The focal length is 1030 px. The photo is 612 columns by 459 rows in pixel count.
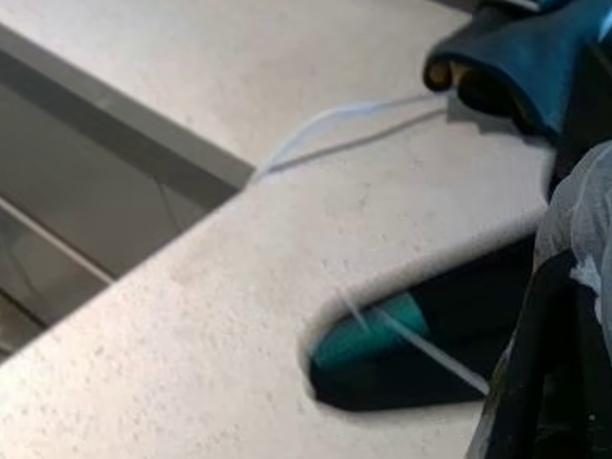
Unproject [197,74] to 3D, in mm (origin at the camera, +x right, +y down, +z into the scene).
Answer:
(-80, -121, 865)

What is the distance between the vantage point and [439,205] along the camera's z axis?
693mm

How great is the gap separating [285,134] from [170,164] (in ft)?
0.531

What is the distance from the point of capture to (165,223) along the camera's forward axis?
1.019 meters

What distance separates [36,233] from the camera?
4.669 ft

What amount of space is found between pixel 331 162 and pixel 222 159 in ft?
0.287

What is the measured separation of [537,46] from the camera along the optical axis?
721 millimetres

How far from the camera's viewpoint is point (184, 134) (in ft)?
2.688

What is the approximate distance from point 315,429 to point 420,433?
0.060 meters

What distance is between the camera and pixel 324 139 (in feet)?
2.528

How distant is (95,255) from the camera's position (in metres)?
1.289

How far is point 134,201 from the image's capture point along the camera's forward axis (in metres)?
1.046

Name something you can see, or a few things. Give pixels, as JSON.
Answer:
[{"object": "thin string", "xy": [450, 363]}]

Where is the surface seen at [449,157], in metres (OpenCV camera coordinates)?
(0.102, -0.051, 0.726)

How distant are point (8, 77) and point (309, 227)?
1.590 feet
